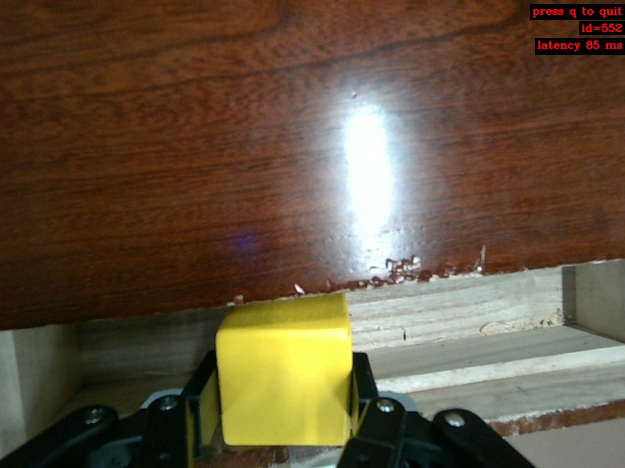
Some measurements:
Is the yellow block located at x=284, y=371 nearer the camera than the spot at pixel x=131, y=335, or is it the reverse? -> The yellow block located at x=284, y=371.
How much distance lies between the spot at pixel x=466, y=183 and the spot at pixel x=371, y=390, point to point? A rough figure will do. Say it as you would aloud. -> Three inches.
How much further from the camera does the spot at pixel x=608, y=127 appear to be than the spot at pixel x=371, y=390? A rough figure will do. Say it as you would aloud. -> One inch.
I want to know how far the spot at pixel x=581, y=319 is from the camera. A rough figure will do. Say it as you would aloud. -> Ten inches.
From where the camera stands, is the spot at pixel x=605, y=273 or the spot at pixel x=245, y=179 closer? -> The spot at pixel x=245, y=179.
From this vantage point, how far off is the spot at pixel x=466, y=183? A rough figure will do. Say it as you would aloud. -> Six inches.
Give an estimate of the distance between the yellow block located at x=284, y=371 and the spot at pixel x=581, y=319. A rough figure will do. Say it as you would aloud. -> Eight inches.
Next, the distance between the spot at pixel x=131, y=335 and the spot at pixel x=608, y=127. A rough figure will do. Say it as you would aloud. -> Ten inches.
